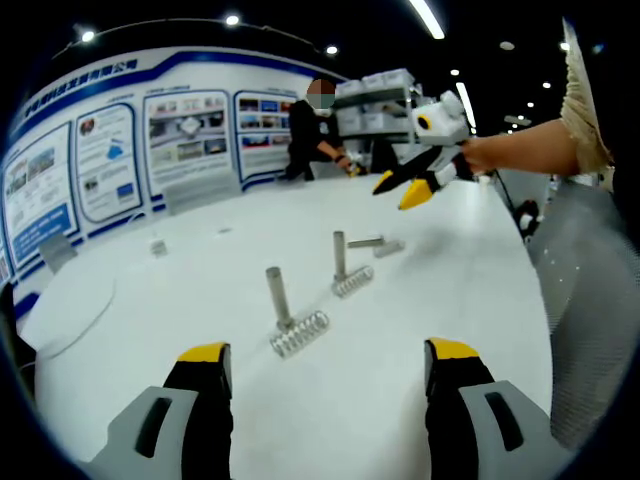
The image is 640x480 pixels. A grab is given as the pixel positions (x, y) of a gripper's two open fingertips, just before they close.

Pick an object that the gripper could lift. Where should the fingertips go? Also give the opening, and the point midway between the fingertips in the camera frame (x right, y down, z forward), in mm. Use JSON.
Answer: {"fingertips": [[255, 302], [306, 300]], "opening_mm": 44, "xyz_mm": [-36, 47, 169]}

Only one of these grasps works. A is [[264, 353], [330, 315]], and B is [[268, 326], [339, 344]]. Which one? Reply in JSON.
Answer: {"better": "A", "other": "slips"}

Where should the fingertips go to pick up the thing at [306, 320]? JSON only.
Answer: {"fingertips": [[265, 351], [334, 320]]}

